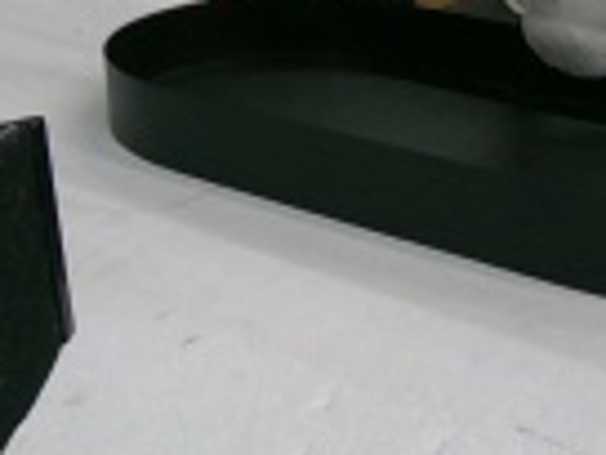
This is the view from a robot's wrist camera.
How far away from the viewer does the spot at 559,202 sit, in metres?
around 0.26 m
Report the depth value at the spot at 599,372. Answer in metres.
around 0.23 m
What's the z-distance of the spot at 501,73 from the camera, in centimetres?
around 41 cm
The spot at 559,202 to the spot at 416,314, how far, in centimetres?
around 5 cm
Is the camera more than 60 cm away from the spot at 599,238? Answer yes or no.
no
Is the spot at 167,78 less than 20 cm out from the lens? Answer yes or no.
no
